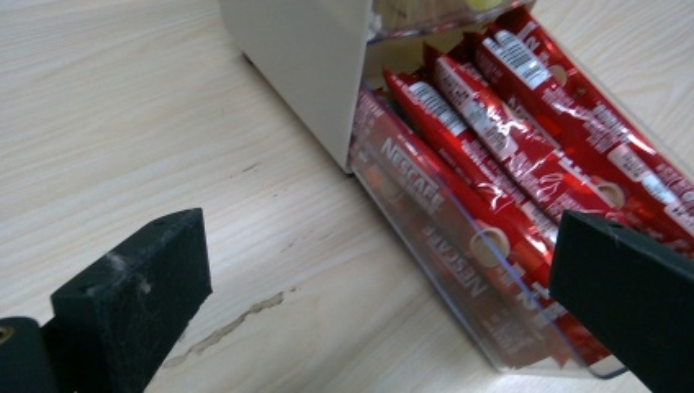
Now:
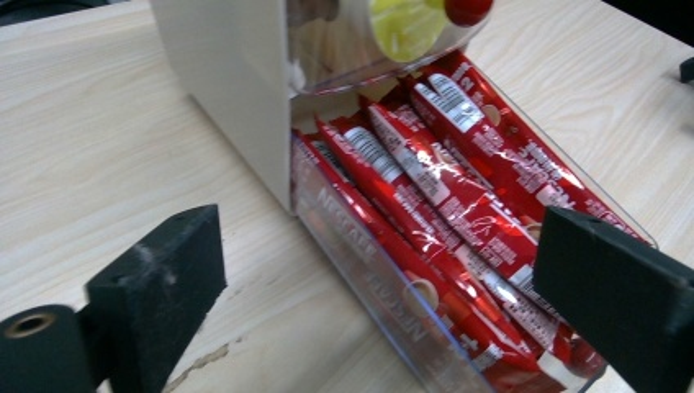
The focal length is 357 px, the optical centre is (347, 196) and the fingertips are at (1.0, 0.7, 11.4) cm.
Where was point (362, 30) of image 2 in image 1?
out of view
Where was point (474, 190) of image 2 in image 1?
[542, 147]
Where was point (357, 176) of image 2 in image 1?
[423, 127]
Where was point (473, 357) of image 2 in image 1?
[545, 306]
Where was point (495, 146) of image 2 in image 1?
[565, 104]
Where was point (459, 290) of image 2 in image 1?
[528, 242]
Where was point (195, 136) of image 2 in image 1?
[248, 95]
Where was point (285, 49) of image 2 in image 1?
out of view
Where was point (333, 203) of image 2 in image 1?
[398, 153]
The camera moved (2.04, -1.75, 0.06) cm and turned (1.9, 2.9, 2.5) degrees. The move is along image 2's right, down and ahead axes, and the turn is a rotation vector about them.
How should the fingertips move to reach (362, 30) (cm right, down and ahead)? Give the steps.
Same point in image 1: out of view, so can't triangulate
Depth by eye ≈ 13.3 cm
Right of the camera = (x - centre x) · depth / focal length = (362 - 347) · 13.3 / 357 = 0.6 cm
Down from the camera = (y - centre y) · depth / focal length = (30 - 196) · 13.3 / 357 = -6.2 cm
From the fingertips = (right, down, depth) - fingertips = (0.6, -6.2, 13.3) - (1.0, 0.7, 11.4) = (-0.4, -6.9, 1.9) cm
Between the fingers? no
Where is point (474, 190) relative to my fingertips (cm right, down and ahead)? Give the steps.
Same point in image 1: (542, 147)
Lens distortion: small
Without the rotation = (542, 147) rotated by (-1.9, -2.9, -2.5) degrees = (516, 152)
Shift in x = 516 - 474 = 42 px
Pixels from centre = 516 - 347 = 169 px
Depth = (focal length · move right - pixels from centre · move ahead) / shift = (357 · 2.04 - 169 · 0.06) / 42 = (728.28 - 10.14) / 42 = 718.14 / 42 = 17.1 cm
Right of the camera = (x - centre x) · depth / focal length = (474 - 347) · 17.1 / 357 = 6.1 cm
Down from the camera = (y - centre y) · depth / focal length = (190 - 196) · 17.1 / 357 = -0.3 cm
From the fingertips = (right, down, depth) - fingertips = (6.1, -0.3, 17.1) - (1.0, 0.7, 11.4) = (5.1, -1.0, 5.7) cm
Between the fingers? no
